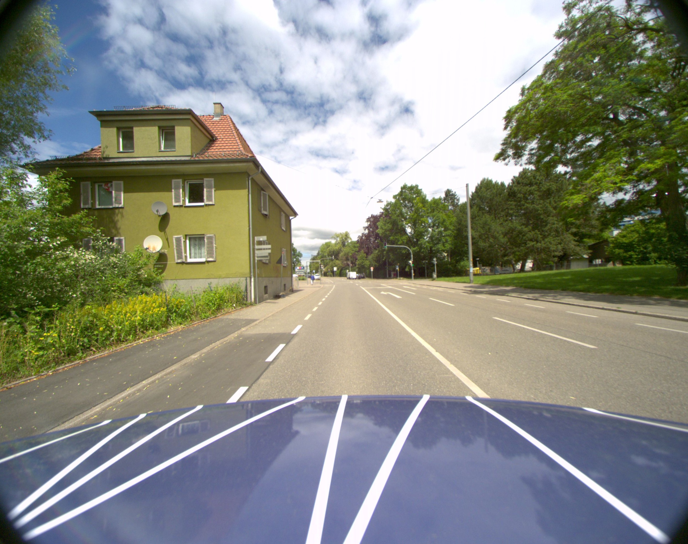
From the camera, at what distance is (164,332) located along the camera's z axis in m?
6.69

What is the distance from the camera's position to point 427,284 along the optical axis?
89.8 feet

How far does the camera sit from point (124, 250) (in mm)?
11679

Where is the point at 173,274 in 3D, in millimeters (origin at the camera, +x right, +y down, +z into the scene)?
(-8313, -4, 11672)

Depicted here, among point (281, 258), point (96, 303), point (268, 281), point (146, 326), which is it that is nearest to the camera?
point (146, 326)

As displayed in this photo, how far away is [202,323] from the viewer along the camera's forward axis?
7.99 m

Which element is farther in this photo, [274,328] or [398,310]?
[398,310]

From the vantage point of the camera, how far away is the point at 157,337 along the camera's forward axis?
20.3ft

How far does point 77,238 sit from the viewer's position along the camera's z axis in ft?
18.3

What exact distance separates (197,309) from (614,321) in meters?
13.7

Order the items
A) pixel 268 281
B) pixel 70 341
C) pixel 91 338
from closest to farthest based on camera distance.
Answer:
1. pixel 70 341
2. pixel 91 338
3. pixel 268 281

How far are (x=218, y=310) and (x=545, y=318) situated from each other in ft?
38.5

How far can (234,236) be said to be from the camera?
1168 cm

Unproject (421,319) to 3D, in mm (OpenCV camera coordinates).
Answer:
(2554, 1524, 8136)

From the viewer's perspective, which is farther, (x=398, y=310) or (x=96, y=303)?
(x=398, y=310)

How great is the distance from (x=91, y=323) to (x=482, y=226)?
141 ft

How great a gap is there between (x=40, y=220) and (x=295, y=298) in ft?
39.4

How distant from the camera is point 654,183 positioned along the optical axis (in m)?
8.14

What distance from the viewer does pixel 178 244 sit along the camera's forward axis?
1162 centimetres

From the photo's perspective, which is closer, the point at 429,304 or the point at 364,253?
the point at 429,304

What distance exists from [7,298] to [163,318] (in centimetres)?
264

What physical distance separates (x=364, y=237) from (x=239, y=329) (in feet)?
243

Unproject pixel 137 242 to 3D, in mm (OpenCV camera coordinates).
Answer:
(-10070, -1556, 11682)
